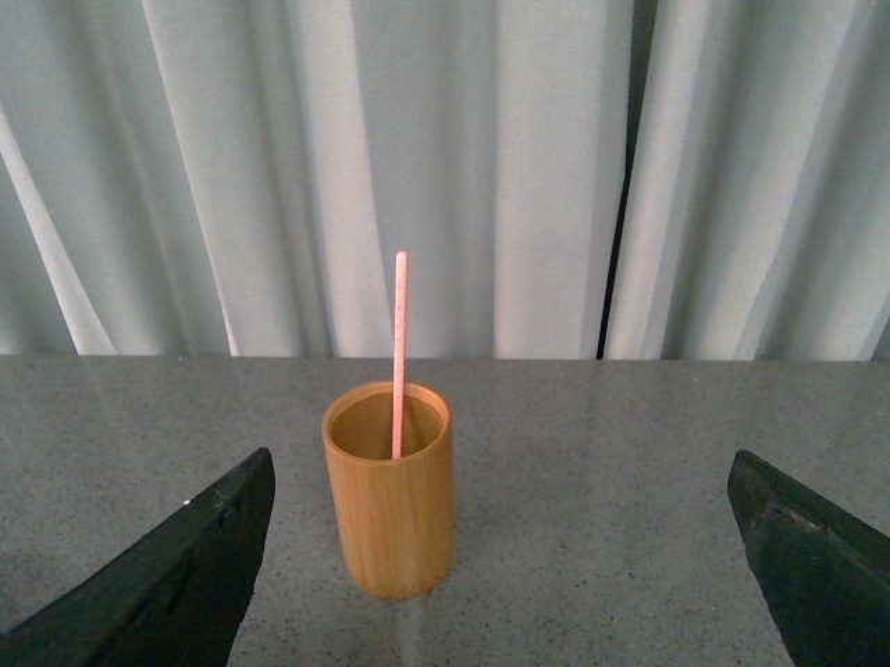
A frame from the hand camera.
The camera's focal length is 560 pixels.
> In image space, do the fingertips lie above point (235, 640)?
yes
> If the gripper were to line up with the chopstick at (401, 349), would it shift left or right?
left
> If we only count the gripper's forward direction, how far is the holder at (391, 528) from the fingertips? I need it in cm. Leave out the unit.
16.0
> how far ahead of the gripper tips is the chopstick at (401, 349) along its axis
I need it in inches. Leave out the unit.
9.5
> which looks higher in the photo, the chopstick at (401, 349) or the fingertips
the chopstick at (401, 349)
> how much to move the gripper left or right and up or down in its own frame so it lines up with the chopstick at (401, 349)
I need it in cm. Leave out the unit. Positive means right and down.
[-3.9, 12.1]
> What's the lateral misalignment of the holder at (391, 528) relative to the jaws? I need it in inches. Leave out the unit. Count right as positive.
-1.7
